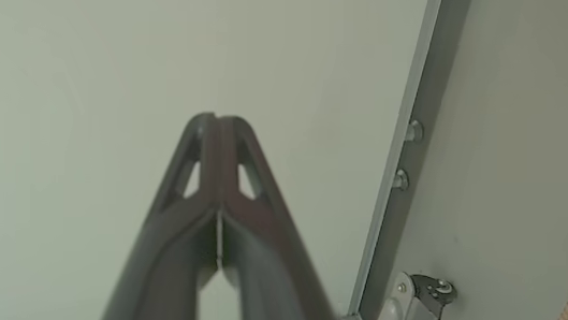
**At what distance from the camera does the spot at (183, 93) appear? In inches, please.**
The camera sees the spot at (183, 93) at a depth of 29.4 inches.

**At what distance from the camera does the spot at (84, 12) appear? In inches, please.**
The camera sees the spot at (84, 12) at a depth of 25.6 inches.

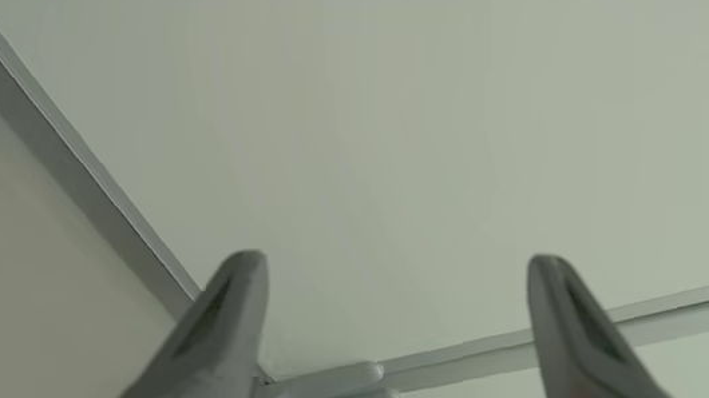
**At what distance from the camera does the spot at (14, 52) appear? In inches, please.**
The camera sees the spot at (14, 52) at a depth of 27.5 inches.

**At what distance from the camera does the spot at (396, 91) appear? In inches, please.**
The camera sees the spot at (396, 91) at a depth of 27.4 inches.

